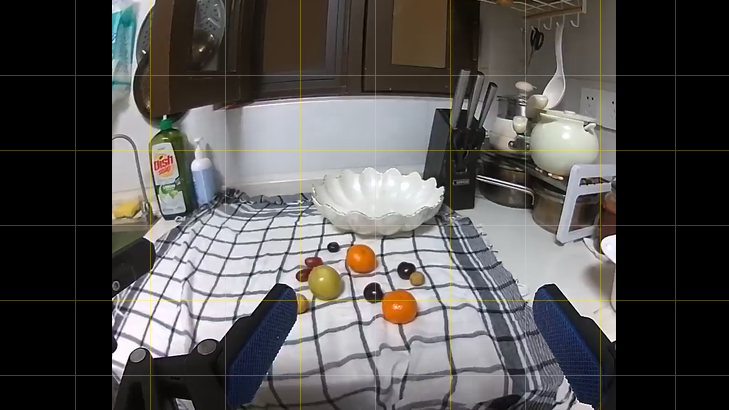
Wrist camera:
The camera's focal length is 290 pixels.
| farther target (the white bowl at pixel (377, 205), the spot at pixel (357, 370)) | the white bowl at pixel (377, 205) |
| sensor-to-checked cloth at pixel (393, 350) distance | 12.0 inches |
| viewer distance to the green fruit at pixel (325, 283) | 15.2 inches |
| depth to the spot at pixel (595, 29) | 17.3 inches |
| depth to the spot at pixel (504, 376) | 9.6 inches |
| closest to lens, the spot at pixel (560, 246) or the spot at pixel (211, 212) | the spot at pixel (560, 246) |
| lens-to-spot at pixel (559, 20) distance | 18.2 inches |
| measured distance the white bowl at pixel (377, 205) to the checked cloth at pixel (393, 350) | 16.3 inches |
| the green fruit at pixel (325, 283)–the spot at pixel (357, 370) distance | 5.3 inches |
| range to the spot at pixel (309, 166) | 30.5 inches |
